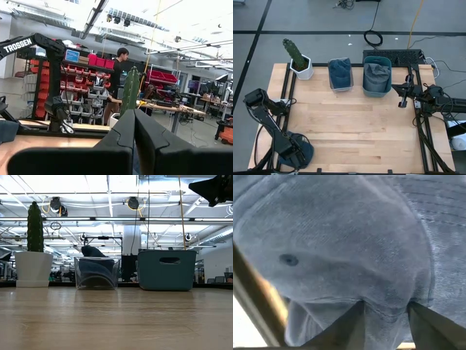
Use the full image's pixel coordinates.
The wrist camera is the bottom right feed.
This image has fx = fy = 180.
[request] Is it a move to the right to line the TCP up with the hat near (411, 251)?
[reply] yes
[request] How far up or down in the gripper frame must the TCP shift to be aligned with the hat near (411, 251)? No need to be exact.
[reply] 3 cm up
